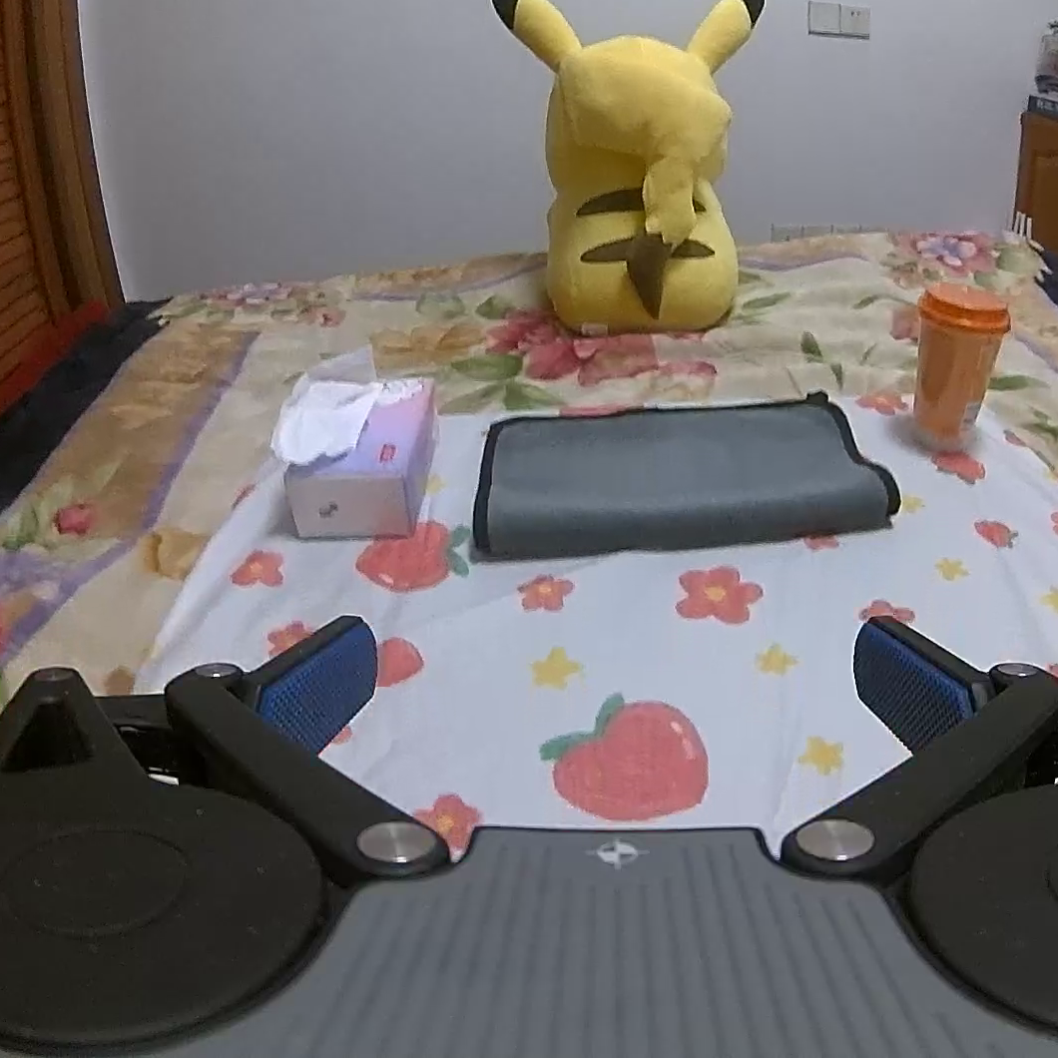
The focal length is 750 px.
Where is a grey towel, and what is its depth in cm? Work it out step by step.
Location: (680, 477)
Edge pixels: (476, 493), (876, 463)
Apparent size = sqrt((876 - 476)^2 + (493 - 463)^2) = 401 px
Physical size ≈ 30.5 cm
Depth = focal length * physical size / apparent size = 750 * 30.5 / 401 = 57.0 cm
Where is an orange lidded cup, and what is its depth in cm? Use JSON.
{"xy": [959, 370], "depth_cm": 57.2}
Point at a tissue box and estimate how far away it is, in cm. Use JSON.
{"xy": [360, 460], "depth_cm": 49.8}
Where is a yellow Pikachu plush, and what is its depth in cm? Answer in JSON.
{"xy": [640, 181], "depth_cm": 81.9}
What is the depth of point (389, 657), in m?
0.413
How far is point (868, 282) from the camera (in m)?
1.036
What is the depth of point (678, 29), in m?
1.618
